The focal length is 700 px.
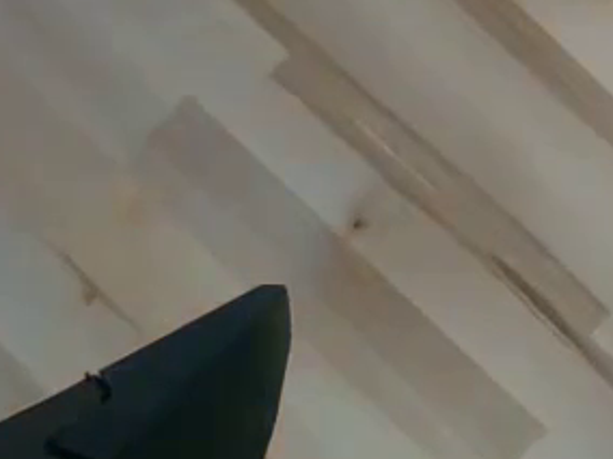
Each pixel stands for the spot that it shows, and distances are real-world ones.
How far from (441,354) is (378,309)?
0.034 metres

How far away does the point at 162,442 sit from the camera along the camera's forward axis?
2.86 inches

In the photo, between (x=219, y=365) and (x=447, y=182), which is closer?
(x=219, y=365)

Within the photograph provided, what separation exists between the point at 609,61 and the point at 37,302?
274 mm

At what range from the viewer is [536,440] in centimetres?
30.4

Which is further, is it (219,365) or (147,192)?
(147,192)

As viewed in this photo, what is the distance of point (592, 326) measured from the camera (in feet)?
0.983

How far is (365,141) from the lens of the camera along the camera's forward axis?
313mm

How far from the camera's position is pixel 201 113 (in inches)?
12.72

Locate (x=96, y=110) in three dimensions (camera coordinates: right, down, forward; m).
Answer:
(-0.089, -0.052, 0.330)

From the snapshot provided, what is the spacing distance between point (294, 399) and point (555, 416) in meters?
0.117

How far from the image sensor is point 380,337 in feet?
1.028

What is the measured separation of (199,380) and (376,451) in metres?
0.253

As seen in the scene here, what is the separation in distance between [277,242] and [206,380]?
0.239 metres

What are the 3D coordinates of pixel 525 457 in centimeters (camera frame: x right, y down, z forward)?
(9.8, 10.3, 30.5)

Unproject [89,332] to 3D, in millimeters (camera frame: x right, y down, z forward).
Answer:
(-91, 45, 331)

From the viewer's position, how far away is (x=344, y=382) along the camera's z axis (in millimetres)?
316

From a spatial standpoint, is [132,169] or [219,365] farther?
[132,169]

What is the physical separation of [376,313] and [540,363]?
77 mm

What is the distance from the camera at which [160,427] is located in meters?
0.072

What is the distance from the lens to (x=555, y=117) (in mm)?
301
